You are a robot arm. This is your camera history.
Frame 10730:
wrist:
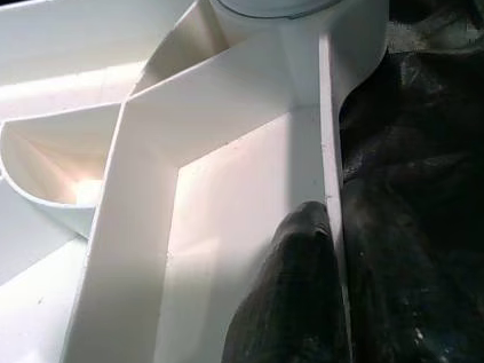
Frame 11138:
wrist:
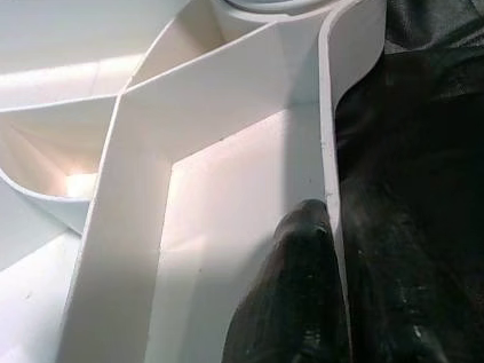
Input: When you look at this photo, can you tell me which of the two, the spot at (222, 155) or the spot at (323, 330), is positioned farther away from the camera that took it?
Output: the spot at (222, 155)
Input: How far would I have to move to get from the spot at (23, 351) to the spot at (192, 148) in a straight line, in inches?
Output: approximately 2.7 inches
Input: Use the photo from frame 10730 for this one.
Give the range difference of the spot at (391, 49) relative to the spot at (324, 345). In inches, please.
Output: approximately 3.7 inches
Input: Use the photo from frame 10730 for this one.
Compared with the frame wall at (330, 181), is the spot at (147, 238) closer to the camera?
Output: no
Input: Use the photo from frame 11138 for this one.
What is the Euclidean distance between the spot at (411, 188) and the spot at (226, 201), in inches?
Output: approximately 2.0 inches
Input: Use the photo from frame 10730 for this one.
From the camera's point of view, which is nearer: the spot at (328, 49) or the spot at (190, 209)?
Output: the spot at (328, 49)
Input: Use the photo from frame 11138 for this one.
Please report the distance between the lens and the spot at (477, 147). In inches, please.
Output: approximately 4.5 inches
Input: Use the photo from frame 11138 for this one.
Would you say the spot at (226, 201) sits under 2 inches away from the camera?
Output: no
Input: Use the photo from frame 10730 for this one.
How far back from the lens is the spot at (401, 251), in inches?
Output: approximately 2.5 inches
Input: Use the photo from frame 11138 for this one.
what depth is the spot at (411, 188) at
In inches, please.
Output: approximately 4.6 inches
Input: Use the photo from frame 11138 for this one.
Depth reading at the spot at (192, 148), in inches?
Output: approximately 5.7 inches
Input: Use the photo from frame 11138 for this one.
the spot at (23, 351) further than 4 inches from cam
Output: yes
